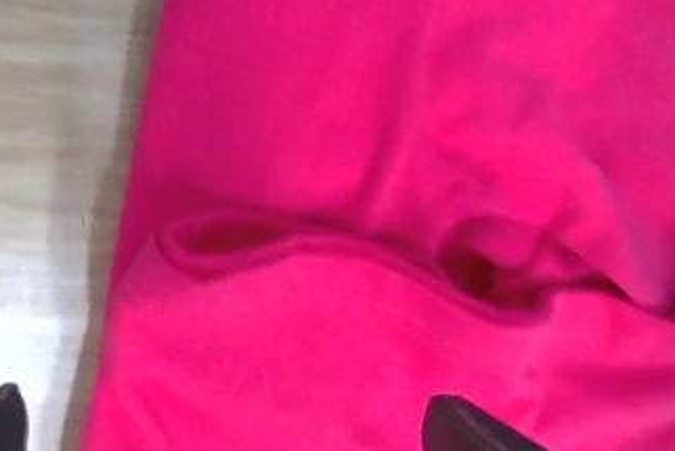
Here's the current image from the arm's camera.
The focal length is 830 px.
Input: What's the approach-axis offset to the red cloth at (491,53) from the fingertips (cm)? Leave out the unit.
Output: 13.0
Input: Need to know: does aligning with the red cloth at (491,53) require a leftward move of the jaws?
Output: no
